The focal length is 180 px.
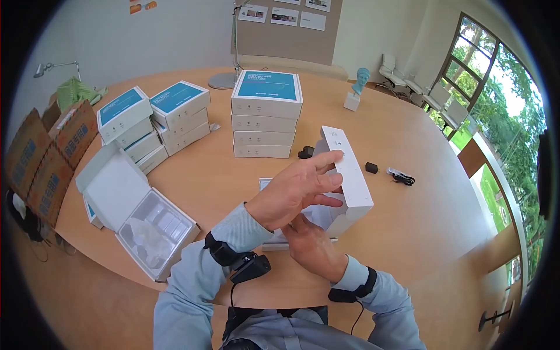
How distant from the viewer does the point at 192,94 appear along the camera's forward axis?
1.563 feet

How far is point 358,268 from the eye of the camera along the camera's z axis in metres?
0.284

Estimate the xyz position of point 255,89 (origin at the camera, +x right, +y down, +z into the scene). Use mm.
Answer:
(-58, -217, 421)

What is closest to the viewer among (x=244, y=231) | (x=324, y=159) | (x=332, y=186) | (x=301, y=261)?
(x=332, y=186)

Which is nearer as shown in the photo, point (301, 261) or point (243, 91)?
point (301, 261)

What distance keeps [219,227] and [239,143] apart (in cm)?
32.3

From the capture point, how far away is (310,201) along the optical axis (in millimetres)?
280

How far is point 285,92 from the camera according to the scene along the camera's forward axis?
0.430 metres

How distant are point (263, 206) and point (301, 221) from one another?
0.120 m

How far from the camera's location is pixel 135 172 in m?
0.370

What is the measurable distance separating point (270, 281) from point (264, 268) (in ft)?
0.488

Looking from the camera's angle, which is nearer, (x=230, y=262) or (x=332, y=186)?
(x=332, y=186)

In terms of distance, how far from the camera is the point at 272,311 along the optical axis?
1.533 feet

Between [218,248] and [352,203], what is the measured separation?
201mm

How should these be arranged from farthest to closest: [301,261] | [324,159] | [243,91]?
[243,91] → [301,261] → [324,159]

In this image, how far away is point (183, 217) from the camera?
373mm

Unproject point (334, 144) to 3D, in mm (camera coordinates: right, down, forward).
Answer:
(101, -54, 307)

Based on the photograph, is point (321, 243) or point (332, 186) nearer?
point (332, 186)

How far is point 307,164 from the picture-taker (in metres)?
0.243

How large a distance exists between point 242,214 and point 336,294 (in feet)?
0.901

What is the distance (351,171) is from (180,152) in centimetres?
52.8

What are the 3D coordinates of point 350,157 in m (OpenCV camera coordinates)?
(0.127, -0.031, 0.295)

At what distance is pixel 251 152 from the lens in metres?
0.539
